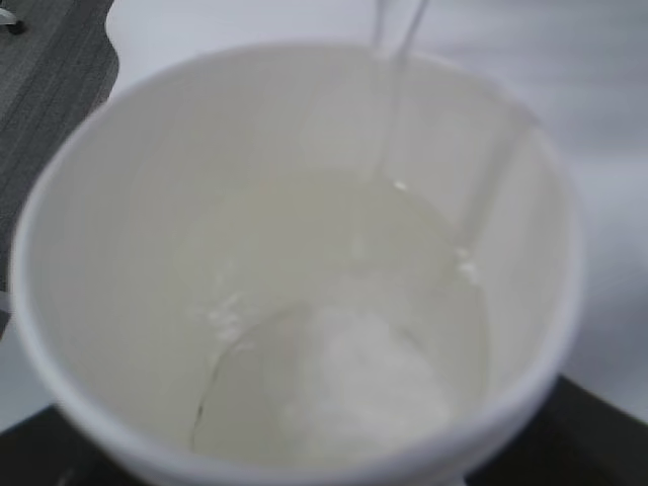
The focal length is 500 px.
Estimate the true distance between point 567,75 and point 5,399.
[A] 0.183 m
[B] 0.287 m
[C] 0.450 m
B

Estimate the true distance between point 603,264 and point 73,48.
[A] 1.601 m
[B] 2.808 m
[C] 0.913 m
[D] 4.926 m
A

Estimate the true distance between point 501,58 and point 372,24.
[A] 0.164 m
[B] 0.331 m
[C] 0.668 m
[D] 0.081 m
D

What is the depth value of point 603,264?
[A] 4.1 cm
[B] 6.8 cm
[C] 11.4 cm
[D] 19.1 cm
D

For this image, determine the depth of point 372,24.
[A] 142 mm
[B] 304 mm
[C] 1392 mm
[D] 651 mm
B

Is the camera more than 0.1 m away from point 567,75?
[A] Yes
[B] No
A

